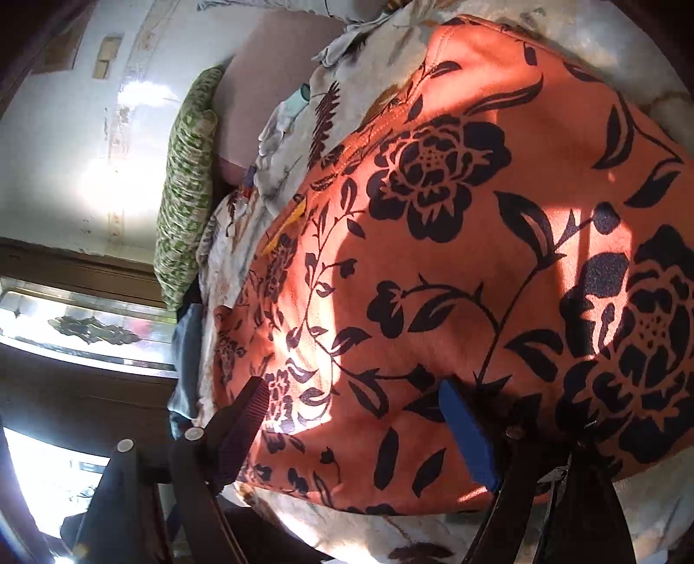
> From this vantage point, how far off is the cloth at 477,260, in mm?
Approximately 94 mm.
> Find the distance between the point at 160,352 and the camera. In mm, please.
Somewhere near 1069 mm.
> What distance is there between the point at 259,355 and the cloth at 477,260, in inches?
Close to 8.3 in.
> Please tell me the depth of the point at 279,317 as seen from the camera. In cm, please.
Depth: 21.1 cm.
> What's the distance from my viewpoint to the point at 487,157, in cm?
9.0 cm or so.
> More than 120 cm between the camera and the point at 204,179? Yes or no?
no
